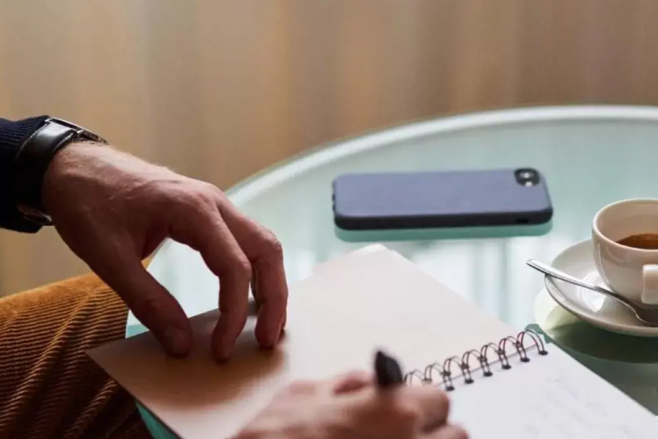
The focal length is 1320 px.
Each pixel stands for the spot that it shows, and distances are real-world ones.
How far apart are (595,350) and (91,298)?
430mm

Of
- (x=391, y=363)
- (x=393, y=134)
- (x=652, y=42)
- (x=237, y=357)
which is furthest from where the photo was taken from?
(x=652, y=42)

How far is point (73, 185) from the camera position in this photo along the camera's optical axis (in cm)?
101

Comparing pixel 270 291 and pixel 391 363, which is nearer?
pixel 391 363

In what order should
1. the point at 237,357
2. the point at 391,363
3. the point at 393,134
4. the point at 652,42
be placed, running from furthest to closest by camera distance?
the point at 652,42 → the point at 393,134 → the point at 237,357 → the point at 391,363

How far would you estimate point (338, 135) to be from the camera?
1.71 metres

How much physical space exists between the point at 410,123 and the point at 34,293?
400 millimetres

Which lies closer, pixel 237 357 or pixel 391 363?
pixel 391 363

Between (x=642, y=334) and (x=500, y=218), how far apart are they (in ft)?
0.75

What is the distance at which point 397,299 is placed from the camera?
3.15 ft

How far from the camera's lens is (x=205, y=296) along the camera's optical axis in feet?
3.34

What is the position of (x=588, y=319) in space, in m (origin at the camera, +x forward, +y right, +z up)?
(0.92, 0.18, -0.07)

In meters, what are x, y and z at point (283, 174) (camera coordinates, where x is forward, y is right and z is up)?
(1.21, -0.04, 0.04)

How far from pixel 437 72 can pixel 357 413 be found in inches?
38.8

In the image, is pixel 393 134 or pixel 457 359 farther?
pixel 393 134

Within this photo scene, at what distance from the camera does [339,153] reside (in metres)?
1.25

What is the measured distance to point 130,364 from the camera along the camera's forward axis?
2.97 ft

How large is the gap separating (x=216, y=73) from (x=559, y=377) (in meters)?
0.95

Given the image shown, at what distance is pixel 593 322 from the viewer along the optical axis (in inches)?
36.1

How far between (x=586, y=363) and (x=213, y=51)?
897 mm

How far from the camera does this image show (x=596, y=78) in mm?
1633

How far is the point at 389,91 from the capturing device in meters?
1.67

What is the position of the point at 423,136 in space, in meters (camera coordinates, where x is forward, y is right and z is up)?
(1.29, 0.09, 0.08)
